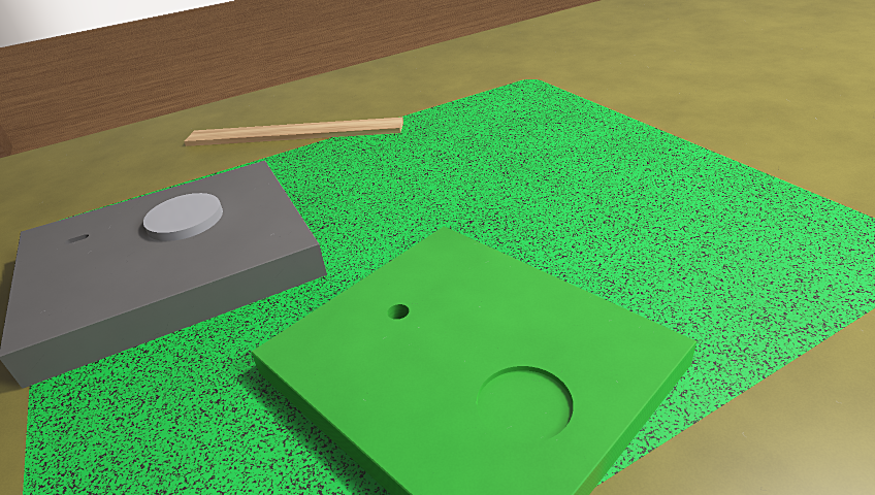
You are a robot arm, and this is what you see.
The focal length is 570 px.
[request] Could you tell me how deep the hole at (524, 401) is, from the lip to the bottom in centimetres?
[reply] approximately 0.3 centimeters
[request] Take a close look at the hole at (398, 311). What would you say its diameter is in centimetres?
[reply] approximately 1.2 centimeters
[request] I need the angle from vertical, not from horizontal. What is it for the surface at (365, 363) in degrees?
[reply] approximately 90°
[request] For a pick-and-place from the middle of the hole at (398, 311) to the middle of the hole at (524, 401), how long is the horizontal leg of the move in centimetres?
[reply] approximately 8.7 centimeters
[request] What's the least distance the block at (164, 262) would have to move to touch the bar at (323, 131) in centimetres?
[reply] approximately 9.0 centimeters
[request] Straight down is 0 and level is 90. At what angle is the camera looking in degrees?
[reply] approximately 55°
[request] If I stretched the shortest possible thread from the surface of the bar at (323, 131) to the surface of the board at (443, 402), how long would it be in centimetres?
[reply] approximately 18.9 centimeters
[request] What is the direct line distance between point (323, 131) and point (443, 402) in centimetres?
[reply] approximately 35.1 centimeters
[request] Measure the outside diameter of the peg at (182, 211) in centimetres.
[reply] approximately 4.9 centimeters
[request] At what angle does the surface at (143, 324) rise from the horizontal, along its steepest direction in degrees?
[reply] approximately 90°
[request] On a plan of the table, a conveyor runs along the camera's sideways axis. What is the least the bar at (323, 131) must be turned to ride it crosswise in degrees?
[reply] approximately 83°
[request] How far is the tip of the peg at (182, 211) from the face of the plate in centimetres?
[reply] approximately 0.6 centimeters
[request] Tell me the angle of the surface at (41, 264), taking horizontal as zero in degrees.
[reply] approximately 0°
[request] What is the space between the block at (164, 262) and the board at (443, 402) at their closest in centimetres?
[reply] approximately 3.9 centimeters
